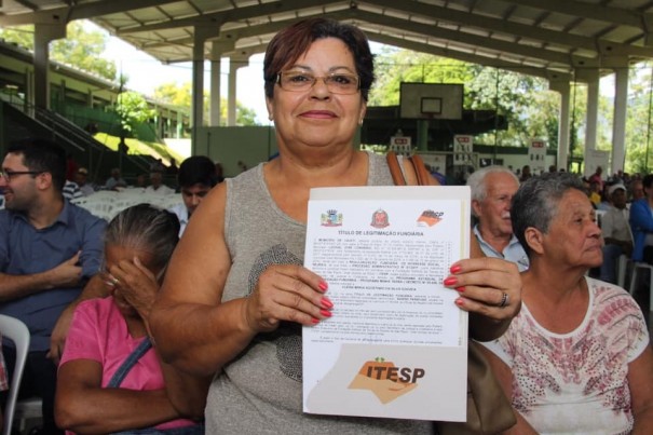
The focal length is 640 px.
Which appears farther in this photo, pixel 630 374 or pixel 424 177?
pixel 630 374

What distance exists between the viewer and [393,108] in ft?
62.4

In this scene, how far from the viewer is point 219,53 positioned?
24.1 m

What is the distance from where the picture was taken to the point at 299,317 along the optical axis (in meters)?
1.10

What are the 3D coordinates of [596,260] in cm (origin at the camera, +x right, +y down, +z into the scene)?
(89, 14, 209)

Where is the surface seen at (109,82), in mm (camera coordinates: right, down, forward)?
(-9442, -5872, 27750)

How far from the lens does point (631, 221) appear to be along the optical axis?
7.25m

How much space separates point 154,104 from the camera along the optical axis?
19.5 m

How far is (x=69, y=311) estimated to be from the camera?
2.54m

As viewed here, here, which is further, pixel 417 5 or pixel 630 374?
pixel 417 5

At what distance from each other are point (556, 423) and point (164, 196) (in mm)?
6950

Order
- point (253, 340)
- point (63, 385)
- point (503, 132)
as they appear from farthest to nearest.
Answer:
point (503, 132) > point (63, 385) > point (253, 340)

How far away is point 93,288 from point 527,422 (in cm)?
168

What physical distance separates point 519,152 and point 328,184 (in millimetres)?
16030

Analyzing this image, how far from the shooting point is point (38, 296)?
2945mm

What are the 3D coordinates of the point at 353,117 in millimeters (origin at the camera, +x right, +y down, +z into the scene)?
(57, -211, 1338)

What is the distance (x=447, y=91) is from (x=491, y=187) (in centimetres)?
1490

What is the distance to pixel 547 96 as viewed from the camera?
22.7 metres

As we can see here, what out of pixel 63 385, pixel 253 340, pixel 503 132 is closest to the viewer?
pixel 253 340

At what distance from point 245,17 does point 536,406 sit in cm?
2044

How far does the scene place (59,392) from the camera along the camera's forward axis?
190cm

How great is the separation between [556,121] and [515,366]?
21242mm
